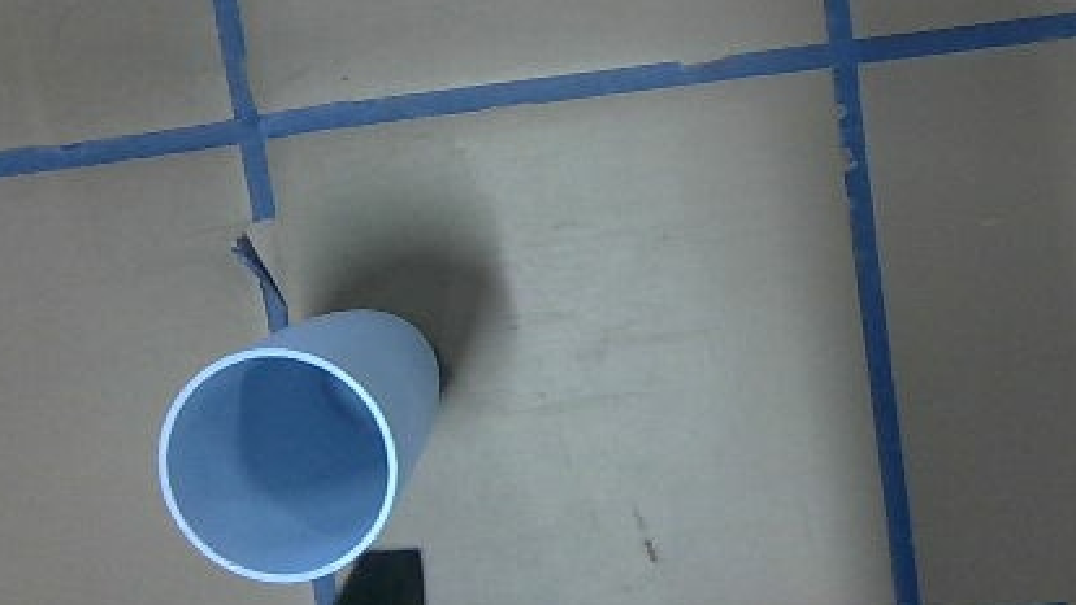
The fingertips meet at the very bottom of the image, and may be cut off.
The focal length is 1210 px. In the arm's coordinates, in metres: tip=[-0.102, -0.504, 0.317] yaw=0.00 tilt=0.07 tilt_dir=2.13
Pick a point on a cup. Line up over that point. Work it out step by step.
Cup: at (294, 442)
Where the gripper would land: (757, 245)
Error right in the image ≈ -0.181 m
Error up in the image ≈ -0.071 m
Image right, in the arm's axes = (cos(yaw), sin(yaw)) = (cos(0.00), sin(0.00)) = (1.000, 0.000)
Image up, in the arm's axes = (-sin(yaw), cos(yaw)) = (0.000, 1.000)
Move = error right × image right + error up × image up = -0.181 × (1.000, 0.000) + (-0.071) × (0.000, 1.000) = (-0.181, -0.071) m
Target = tip + move = (-0.102, -0.504) + (-0.181, -0.071) = (-0.283, -0.575) m
Length of the move = √((-0.181)² + (-0.071)²) = 0.194 m
Lined up before moving (within 0.02 m)? 0.194 ≥ 0.02, so no
